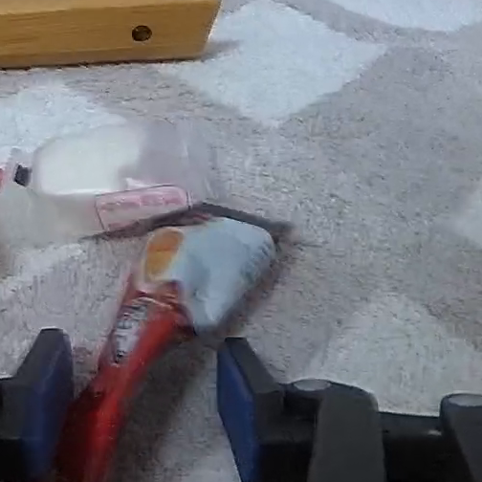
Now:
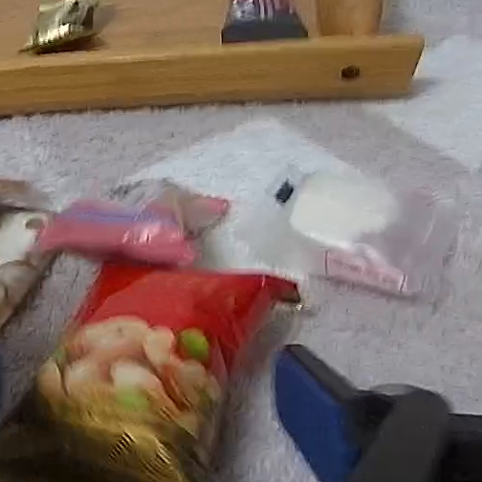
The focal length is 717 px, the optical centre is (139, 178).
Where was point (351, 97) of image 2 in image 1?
[142, 58]
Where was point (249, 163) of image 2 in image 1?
[30, 127]
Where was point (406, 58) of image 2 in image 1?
[200, 17]
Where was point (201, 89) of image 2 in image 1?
out of view
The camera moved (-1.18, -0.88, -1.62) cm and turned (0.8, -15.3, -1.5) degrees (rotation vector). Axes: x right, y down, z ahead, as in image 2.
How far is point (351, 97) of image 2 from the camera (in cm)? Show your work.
Match in image 1: (142, 58)
Lens distortion: too large to triangulate
Depth ≈ 29.7 cm
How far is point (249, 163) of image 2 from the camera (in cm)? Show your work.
Match in image 1: (30, 127)
Lens distortion: small
Without the rotation = (30, 127) rotated by (-0.8, 15.3, 1.5) degrees = (224, 137)
Shift in y = 137 − 163 = -26 px
Pixels from centre = 137 − 178 = -41 px
Depth = (focal length × move down − pixels from centre × move ahead) ÷ shift = (717 × (-0.88) − (-41) × (-1.62)) ÷ (-26) = (-630.96 − 66.42) ÷ (-26) = -697.38 ÷ (-26) = 26.8 cm
